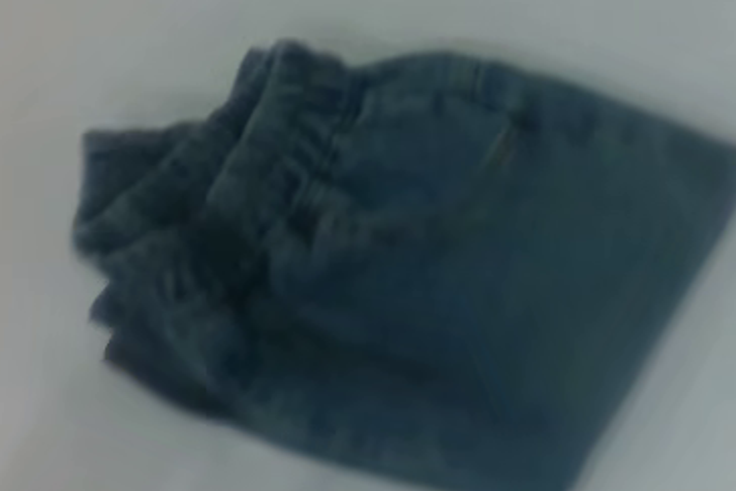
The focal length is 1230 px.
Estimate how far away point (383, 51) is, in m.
0.647
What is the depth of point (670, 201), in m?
0.558
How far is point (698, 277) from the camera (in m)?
0.569
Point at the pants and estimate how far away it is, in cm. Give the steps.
Pixel: (425, 283)
Edges: (86, 150), (655, 340)
Size in the image = sqrt((655 - 86)^2 + (340 - 150)^2) = 600 px
Physical size: about 30.1 cm
Distance = focal length * physical size / size in the image = 1230 * 30.1 / 600 = 61.7 cm
